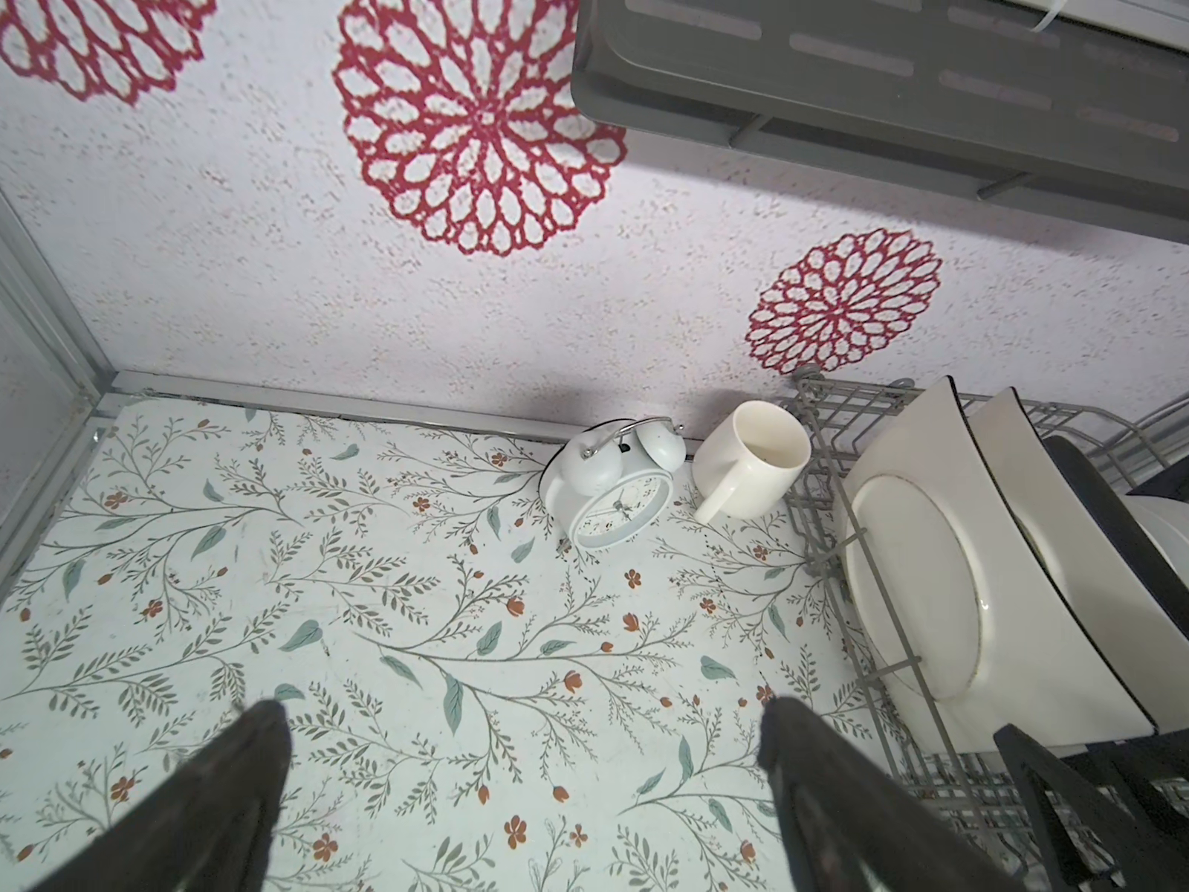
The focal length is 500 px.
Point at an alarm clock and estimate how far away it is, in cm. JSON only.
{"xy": [607, 481], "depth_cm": 36.8}
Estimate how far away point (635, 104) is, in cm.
23.6
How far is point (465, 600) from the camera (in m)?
0.424
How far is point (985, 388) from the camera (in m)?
0.540
